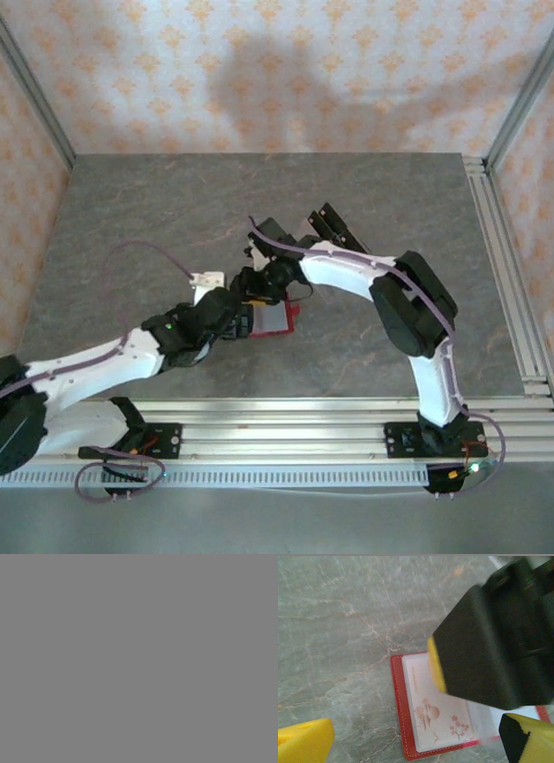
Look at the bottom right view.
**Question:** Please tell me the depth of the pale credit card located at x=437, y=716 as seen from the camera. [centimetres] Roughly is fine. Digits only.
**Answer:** 18

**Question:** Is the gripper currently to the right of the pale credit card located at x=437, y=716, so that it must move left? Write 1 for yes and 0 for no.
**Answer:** 0

